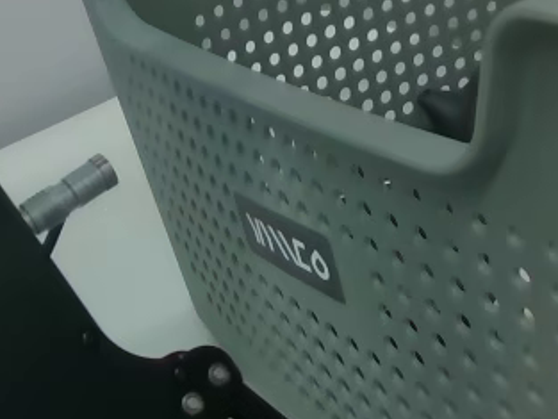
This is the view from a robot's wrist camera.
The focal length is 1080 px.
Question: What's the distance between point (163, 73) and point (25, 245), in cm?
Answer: The distance of point (163, 73) from point (25, 245) is about 11.5 centimeters.

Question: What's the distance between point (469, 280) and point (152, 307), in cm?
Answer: The distance of point (469, 280) from point (152, 307) is about 27.7 centimeters.

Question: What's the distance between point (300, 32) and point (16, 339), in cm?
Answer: The distance of point (300, 32) from point (16, 339) is about 28.0 centimeters.

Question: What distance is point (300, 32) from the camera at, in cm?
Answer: The distance between the lens and point (300, 32) is 48.9 centimeters.

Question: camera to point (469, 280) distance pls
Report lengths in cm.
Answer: From the look of it, point (469, 280) is 24.1 centimeters from the camera.

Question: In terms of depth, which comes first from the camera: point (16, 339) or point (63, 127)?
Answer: Depth-wise, of point (16, 339) and point (63, 127), the nearer is point (16, 339).

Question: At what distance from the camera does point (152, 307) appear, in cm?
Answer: Point (152, 307) is at a depth of 49.8 centimeters.

